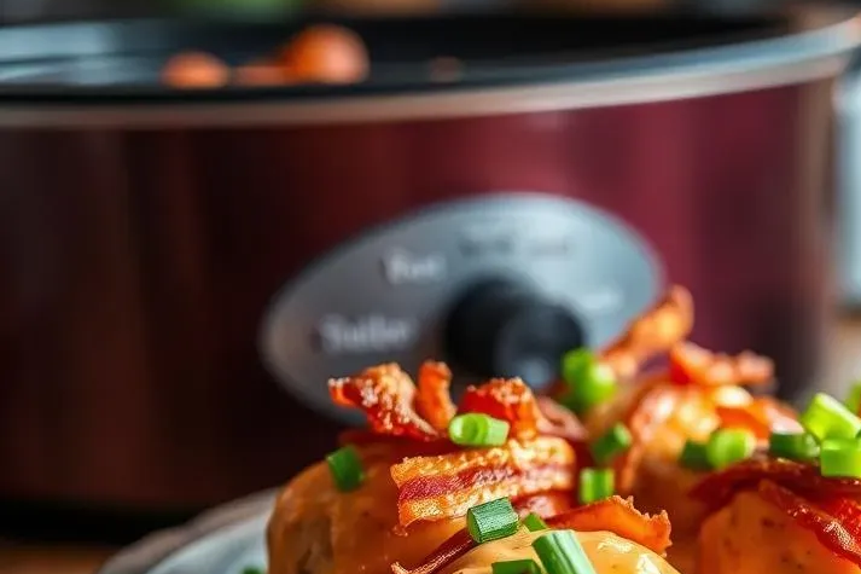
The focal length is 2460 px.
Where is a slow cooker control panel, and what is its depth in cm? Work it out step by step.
Pixel: (463, 294)
Edge pixels: (259, 338), (656, 256)
Span in pixels = sqrt((656 - 259)^2 + (338 - 256)^2) = 405 px
True span: about 9.7 cm
Depth = focal length * true span / span in pixels = 2460 * 9.7 / 405 = 58.9 cm
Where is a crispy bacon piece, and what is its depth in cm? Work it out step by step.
Pixel: (558, 517)
Edge pixels: (393, 564), (664, 512)
Span in pixels = sqrt((664 - 393)^2 + (564 - 512)^2) = 276 px
True span: about 4.8 cm
Depth = focal length * true span / span in pixels = 2460 * 4.8 / 276 = 42.8 cm
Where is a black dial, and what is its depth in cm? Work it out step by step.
Pixel: (508, 334)
Edge pixels: (444, 326), (582, 341)
Span in pixels = sqrt((582 - 444)^2 + (341 - 326)^2) = 139 px
True span: about 3.3 cm
Depth = focal length * true span / span in pixels = 2460 * 3.3 / 139 = 58.4 cm
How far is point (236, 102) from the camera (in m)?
0.566
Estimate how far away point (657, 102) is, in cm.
61.4
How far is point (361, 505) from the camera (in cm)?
44.5
